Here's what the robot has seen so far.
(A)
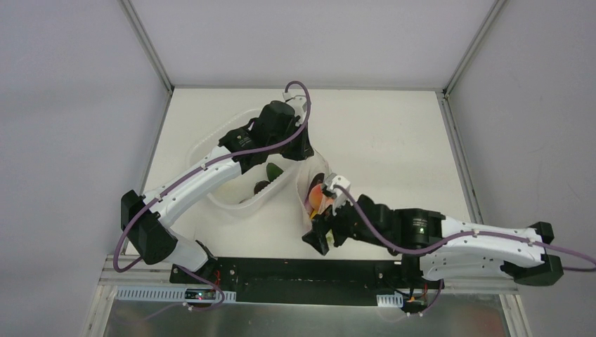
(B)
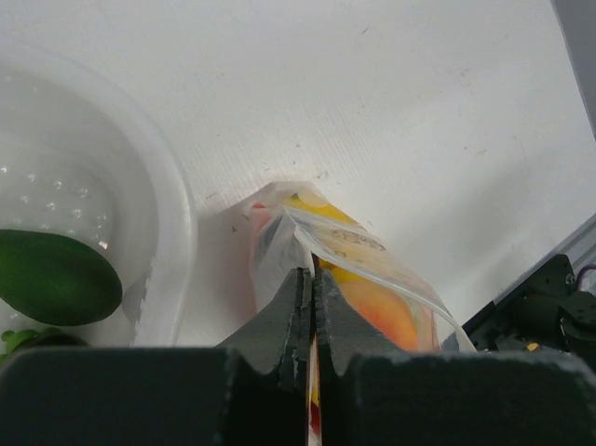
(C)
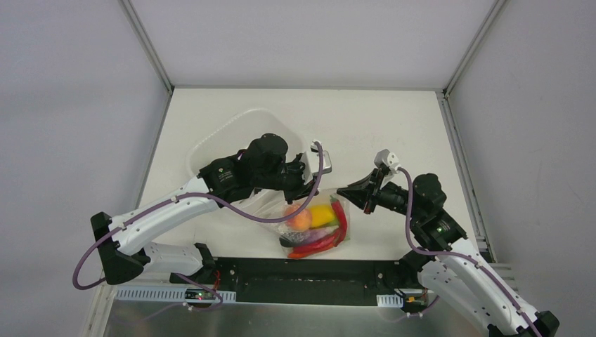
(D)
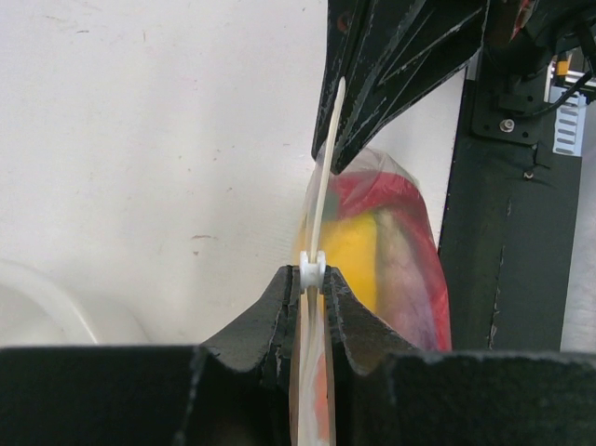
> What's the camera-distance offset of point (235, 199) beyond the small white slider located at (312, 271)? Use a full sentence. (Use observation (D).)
Seen from the camera, point (235, 199) lies further off than the small white slider located at (312, 271) by about 27.1 centimetres.
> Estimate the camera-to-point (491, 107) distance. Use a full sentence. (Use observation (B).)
The camera is separated from point (491, 107) by 48.7 centimetres.
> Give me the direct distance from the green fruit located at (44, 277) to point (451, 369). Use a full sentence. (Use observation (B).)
The direct distance between the green fruit located at (44, 277) and point (451, 369) works out to 30.7 centimetres.
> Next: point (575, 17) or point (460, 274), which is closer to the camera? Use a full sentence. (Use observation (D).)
Of point (575, 17) and point (460, 274), the shallower in depth is point (575, 17).
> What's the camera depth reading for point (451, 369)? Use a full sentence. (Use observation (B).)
In camera coordinates, point (451, 369) has a depth of 3.2 centimetres.
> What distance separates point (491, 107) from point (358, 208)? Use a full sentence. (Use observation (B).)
The segment joining point (491, 107) and point (358, 208) has a length of 22.6 centimetres.
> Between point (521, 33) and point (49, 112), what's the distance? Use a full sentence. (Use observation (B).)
The vector from point (521, 33) to point (49, 112) has a length of 54.0 centimetres.
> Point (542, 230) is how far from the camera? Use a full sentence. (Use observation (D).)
Along the camera's viewing axis, point (542, 230) is 38.8 centimetres out.
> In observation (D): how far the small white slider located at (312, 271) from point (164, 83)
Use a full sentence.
Measured in 3D, the distance from the small white slider located at (312, 271) to point (164, 83) is 36.8 centimetres.
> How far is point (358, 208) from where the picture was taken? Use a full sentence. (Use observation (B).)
Point (358, 208) has a depth from the camera of 42.1 centimetres.
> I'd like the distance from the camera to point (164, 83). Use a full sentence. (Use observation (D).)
Point (164, 83) sits 43.7 centimetres from the camera.
